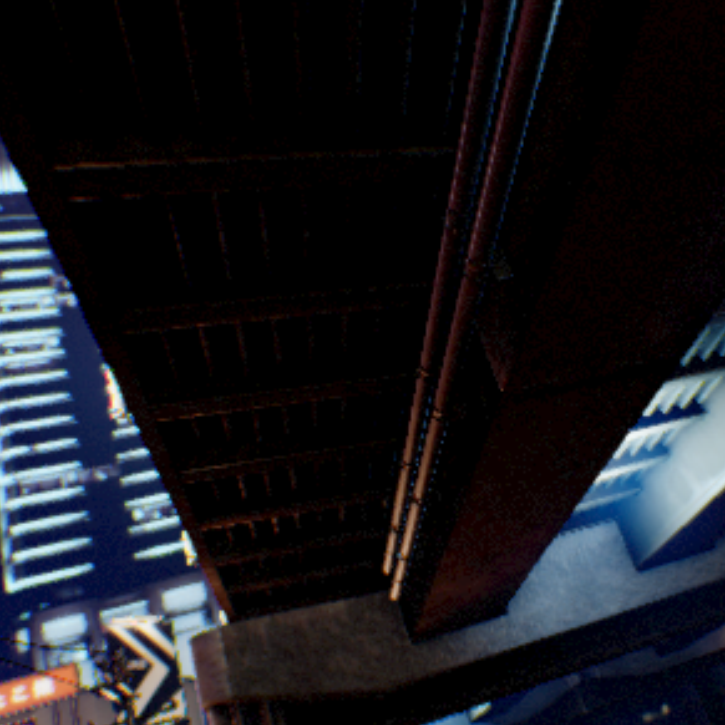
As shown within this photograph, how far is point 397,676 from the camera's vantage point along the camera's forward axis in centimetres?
1608

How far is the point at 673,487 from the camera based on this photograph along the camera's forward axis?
15.0m

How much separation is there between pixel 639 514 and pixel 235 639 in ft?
29.2

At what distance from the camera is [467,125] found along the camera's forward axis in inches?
239

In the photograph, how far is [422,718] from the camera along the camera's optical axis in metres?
16.9

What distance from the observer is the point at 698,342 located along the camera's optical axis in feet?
37.2

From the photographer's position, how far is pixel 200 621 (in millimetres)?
55883

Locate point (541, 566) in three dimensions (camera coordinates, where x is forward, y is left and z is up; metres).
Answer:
(17.32, -4.12, -4.70)

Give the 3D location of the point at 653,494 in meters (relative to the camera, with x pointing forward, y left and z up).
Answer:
(15.83, -6.18, -2.84)

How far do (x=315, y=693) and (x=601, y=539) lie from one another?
7.17 meters

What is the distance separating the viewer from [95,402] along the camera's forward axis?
212 ft

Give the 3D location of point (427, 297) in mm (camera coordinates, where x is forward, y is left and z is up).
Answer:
(8215, -722, 617)

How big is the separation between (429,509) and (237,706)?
7.08 meters

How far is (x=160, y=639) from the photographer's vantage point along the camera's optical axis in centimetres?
2999

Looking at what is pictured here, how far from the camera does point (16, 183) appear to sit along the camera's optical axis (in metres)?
75.7
